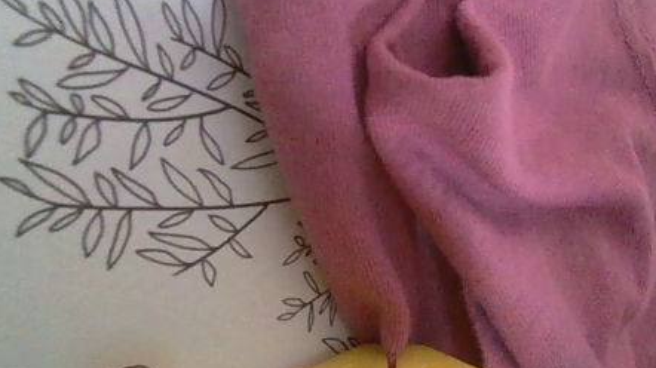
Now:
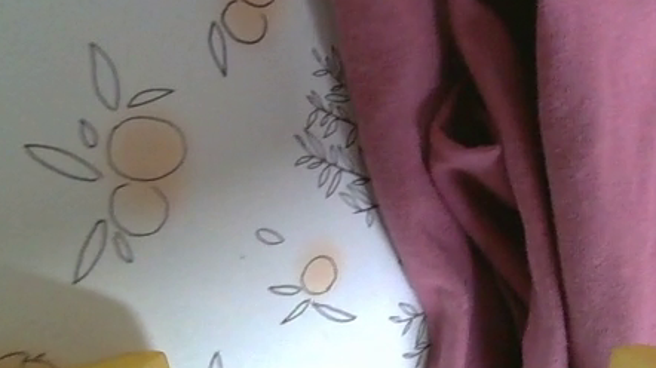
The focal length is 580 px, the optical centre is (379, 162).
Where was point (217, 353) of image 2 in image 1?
out of view
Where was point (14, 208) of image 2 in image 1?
out of view
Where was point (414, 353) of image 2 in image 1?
out of view
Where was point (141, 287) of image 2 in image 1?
out of view
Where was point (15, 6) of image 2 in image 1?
out of view
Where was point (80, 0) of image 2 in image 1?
out of view
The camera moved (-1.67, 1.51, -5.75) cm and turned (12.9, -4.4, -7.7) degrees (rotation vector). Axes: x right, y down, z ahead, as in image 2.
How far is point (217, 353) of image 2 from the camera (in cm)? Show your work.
In image 1: out of view, so can't triangulate
Depth by eye ≈ 10.4 cm
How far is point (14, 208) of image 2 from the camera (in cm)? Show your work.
In image 1: out of view, so can't triangulate
Depth by eye ≈ 8.3 cm
